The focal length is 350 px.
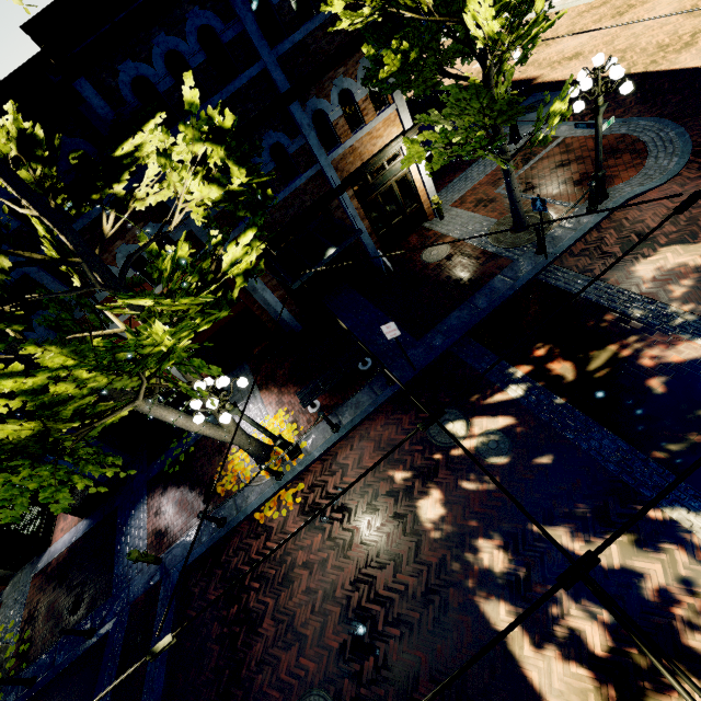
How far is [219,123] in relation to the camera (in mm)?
5668

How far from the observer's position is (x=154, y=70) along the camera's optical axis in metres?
8.20

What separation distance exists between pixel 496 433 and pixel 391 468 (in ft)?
8.31

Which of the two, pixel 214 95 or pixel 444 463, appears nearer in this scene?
pixel 444 463

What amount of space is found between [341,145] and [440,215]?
179 inches

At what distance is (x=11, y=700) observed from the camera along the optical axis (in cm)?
934

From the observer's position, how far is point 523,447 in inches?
286

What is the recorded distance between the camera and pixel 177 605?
28.9ft

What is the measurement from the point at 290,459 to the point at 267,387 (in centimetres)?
338

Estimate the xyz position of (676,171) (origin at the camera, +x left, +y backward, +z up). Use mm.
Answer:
(-8941, -9617, 4914)

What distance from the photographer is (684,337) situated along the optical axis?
707 centimetres

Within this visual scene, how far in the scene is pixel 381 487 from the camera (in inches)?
322

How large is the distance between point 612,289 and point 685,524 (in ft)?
17.2

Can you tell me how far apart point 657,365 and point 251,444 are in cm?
955

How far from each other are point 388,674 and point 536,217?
1211 centimetres

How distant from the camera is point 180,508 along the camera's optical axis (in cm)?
1072

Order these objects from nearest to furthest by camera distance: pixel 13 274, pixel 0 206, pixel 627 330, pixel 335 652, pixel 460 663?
pixel 460 663, pixel 335 652, pixel 627 330, pixel 0 206, pixel 13 274

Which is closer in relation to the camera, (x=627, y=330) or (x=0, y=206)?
(x=627, y=330)

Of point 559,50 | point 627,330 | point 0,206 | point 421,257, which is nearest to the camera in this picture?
point 627,330

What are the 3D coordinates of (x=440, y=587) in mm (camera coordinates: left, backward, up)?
(-1669, -6473, -4379)

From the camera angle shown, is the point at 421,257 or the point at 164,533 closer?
the point at 164,533

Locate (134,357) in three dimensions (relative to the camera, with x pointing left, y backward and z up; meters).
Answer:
(3.58, -5.81, -0.12)

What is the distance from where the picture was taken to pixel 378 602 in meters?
6.80
